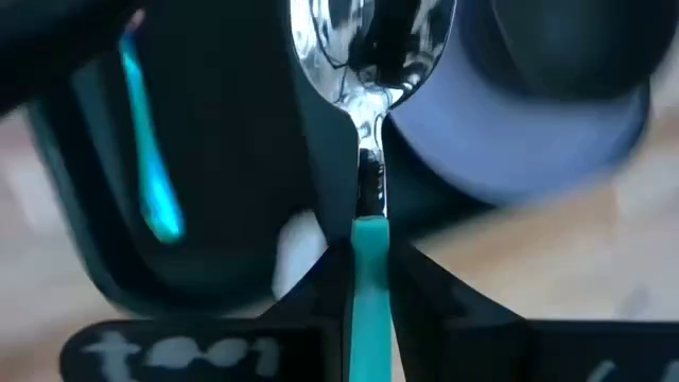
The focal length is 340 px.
Question: Which sits further from the lens, the surface at (441, 27) or the surface at (594, 200)?
Answer: surface at (594, 200)

Question: Need depth of the surface at (500, 249) from the camera. Answer in m. Round it. Number only.
Answer: 0.29

Question: Estimate, in the real 3D scene, the distance from the surface at (441, 27) to the surface at (346, 282). Answer in m. Round it. Number only.
Answer: 0.08

Question: What depth would a depth sensor at the camera report for the surface at (206, 84) in m? Round it. Number only.
Answer: 0.22

Question: Quick one: depth of the surface at (346, 282) in m? Round it. Number only.
Answer: 0.07

